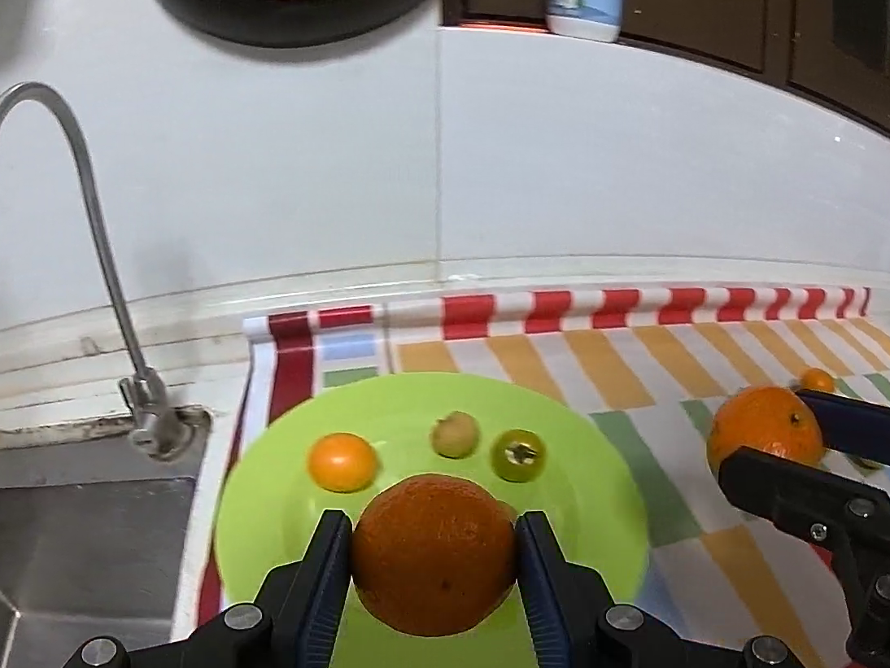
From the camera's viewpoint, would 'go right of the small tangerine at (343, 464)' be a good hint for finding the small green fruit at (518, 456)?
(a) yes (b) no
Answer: a
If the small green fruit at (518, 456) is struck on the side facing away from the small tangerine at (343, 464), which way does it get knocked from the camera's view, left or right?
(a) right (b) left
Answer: b
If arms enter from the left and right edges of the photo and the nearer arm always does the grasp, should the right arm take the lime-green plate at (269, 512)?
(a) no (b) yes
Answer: a
